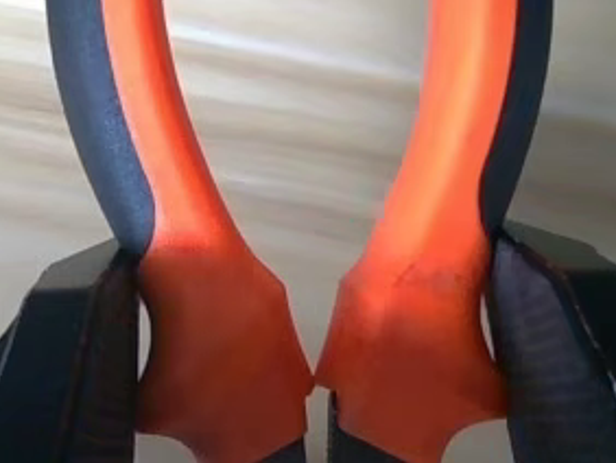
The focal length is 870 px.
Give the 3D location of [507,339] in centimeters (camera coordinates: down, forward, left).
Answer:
(1.1, 9.1, -2.0)

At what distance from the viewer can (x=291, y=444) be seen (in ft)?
0.293

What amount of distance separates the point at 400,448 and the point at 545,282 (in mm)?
23

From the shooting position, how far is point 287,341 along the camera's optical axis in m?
0.089

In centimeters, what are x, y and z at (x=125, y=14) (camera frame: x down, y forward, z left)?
(-2.1, 8.3, 1.8)

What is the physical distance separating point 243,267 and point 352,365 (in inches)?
0.59

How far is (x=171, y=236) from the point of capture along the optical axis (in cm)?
8.5

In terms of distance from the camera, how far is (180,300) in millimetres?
86

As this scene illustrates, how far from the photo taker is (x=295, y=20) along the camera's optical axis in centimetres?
18.7

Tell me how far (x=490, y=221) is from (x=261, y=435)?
0.104ft

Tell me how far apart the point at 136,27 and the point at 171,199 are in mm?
17

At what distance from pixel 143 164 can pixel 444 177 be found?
30mm

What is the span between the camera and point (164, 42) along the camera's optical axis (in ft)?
0.280

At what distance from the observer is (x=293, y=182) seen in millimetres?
180

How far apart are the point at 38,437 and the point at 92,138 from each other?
0.105 ft

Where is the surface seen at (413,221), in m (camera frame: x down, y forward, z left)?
(-0.001, 0.088, -0.011)

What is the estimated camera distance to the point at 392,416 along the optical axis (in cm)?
8.9

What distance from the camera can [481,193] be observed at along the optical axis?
8.8cm
